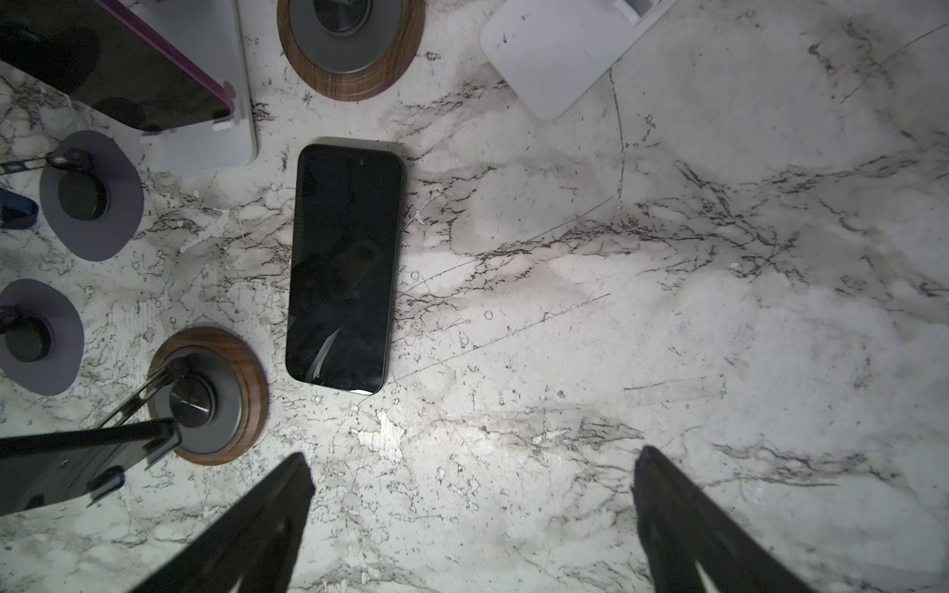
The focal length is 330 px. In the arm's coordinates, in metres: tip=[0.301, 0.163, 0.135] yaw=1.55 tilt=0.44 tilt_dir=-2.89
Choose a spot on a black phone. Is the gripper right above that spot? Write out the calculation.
Black phone: at (351, 182)
Going straight down, the gripper lands at: (481, 359)
Error right in the image ≈ -0.080 m
Error up in the image ≈ 0.105 m
Image right, in the arm's axes = (cos(yaw), sin(yaw)) = (cos(1.55), sin(1.55)) = (0.021, 1.000)
Image up, in the arm's axes = (-sin(yaw), cos(yaw)) = (-1.000, 0.021)
Move = error right × image right + error up × image up = -0.080 × (0.021, 1.000) + 0.105 × (-1.000, 0.021) = (-0.107, -0.078) m
New position = tip + move = (0.301, 0.163) + (-0.107, -0.078) = (0.194, 0.085) m
Length of the move = √((-0.107)² + (-0.078)²) = 0.132 m
Lined up (within 0.02 m)? 0.132 ≥ 0.02, so no
